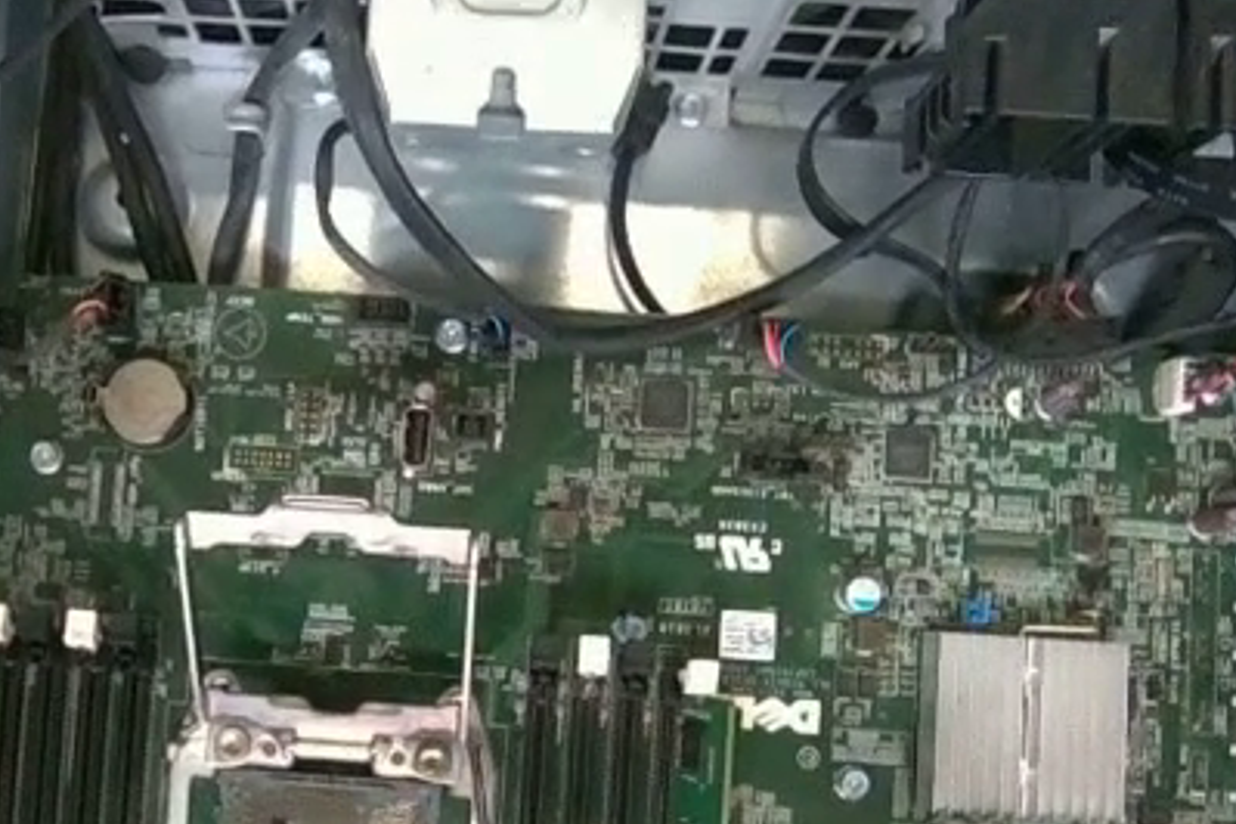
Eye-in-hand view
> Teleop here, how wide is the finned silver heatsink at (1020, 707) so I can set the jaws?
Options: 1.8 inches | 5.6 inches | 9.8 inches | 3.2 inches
1.8 inches
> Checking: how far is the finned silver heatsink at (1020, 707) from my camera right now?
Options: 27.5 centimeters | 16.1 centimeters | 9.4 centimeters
27.5 centimeters
